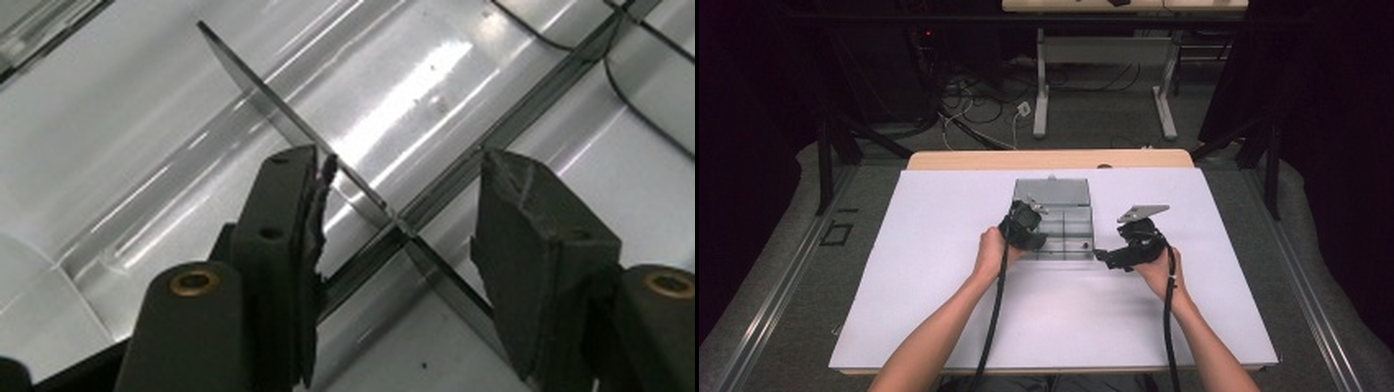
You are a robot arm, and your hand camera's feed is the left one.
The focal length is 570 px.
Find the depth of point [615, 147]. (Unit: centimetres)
12.2 cm

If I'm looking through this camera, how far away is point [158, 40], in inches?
5.8 in

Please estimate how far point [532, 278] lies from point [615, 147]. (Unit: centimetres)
7.0 cm

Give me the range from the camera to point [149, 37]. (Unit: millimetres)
147 mm

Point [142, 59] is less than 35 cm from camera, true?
yes

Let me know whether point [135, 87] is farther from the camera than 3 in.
yes

